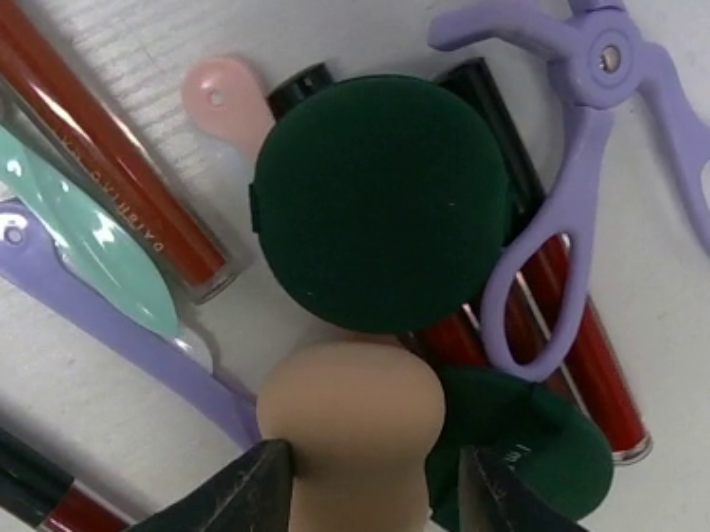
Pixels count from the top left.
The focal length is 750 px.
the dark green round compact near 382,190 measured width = 5.0 centimeters
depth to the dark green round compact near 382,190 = 14.1 centimeters
